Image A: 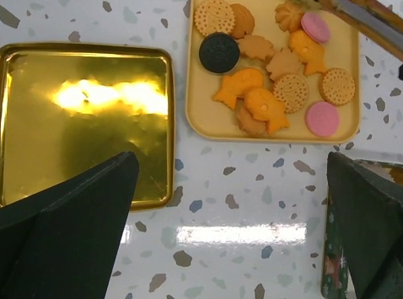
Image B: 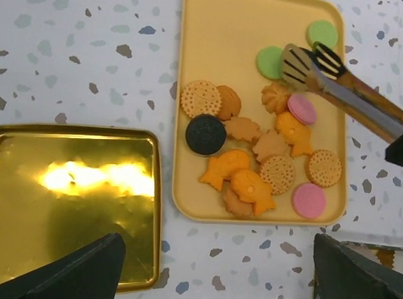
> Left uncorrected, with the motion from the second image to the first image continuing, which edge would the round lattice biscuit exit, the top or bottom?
top
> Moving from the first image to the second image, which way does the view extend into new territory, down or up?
up
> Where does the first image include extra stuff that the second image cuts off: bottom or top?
bottom
